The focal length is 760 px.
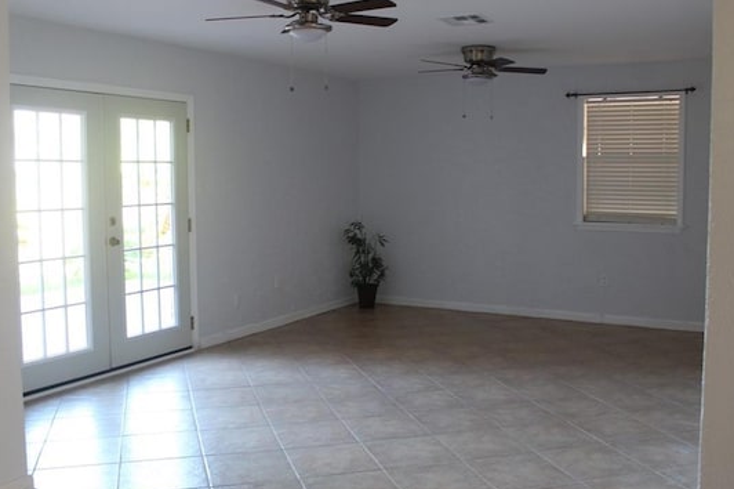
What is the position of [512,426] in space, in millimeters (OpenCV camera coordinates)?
(837, 1044, 4408)

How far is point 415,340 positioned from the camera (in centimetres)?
661

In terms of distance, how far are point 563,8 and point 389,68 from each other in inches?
113

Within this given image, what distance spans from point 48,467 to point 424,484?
6.10 ft

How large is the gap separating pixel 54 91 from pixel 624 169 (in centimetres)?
501

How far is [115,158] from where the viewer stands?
543cm

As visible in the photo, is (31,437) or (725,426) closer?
(725,426)

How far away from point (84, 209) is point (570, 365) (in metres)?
3.71

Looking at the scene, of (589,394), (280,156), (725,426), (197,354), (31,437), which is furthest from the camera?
(280,156)

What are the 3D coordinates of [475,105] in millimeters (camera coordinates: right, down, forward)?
(1101, -1412, 7764)

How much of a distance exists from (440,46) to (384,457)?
343cm

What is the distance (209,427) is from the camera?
4.37 meters

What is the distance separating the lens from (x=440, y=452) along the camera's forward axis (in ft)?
13.1

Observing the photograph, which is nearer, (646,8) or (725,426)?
(725,426)

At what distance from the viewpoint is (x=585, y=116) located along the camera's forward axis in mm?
7300

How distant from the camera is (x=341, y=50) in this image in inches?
245

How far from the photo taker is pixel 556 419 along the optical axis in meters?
4.54

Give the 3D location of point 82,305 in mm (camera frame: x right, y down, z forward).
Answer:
(-1975, 425, 5242)

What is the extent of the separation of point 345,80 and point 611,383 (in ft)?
14.3

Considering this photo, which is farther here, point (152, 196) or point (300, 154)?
point (300, 154)

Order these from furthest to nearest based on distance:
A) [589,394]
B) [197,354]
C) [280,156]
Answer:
[280,156] > [197,354] > [589,394]

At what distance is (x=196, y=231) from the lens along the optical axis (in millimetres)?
6172

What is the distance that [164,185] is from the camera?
232 inches
